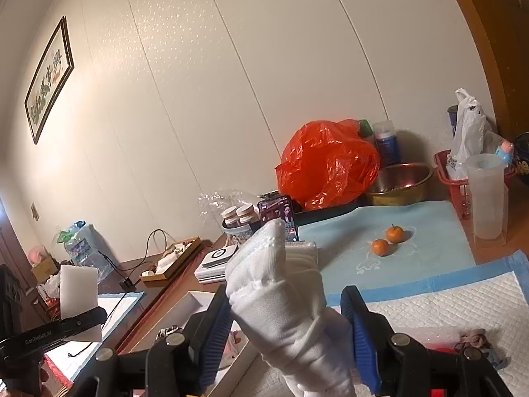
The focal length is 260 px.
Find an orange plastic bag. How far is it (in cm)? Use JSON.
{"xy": [328, 164], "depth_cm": 61.6}
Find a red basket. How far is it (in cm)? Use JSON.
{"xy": [454, 176], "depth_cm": 42.9}
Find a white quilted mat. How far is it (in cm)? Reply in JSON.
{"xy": [477, 317], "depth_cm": 25.3}
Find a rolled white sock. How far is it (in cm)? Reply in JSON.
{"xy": [290, 317], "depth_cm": 8.9}
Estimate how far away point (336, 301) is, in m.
0.406
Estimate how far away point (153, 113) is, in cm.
92.1
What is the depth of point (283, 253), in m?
0.098
